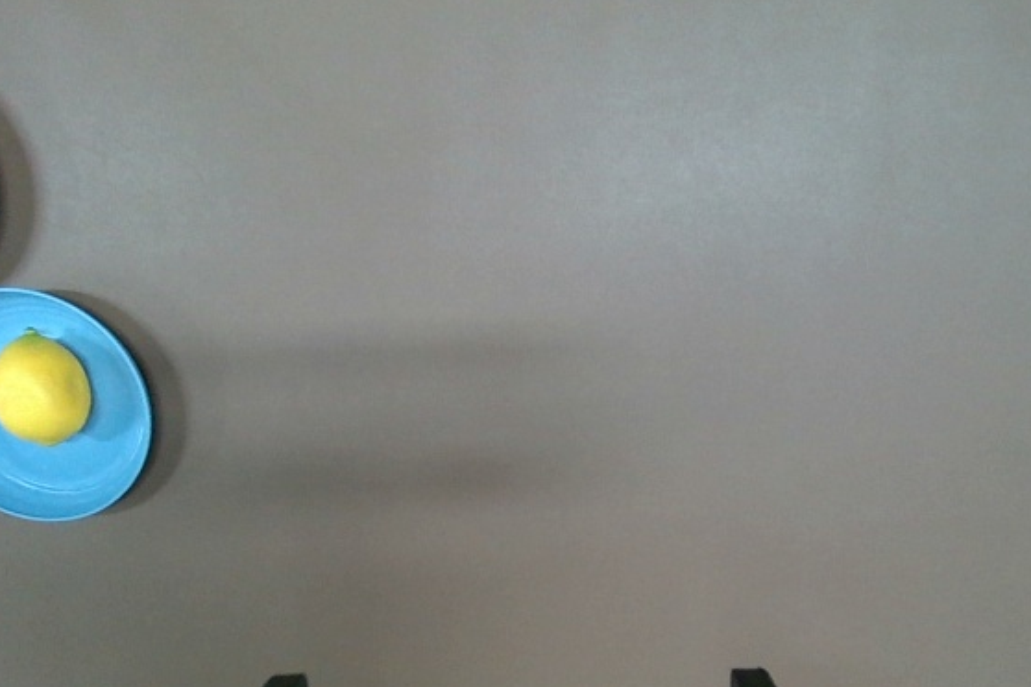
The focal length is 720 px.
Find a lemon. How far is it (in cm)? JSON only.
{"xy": [39, 386], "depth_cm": 54.8}
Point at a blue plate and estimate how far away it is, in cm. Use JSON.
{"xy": [113, 457], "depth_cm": 60.9}
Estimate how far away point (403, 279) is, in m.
0.576
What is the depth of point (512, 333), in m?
0.584
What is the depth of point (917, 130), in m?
0.536
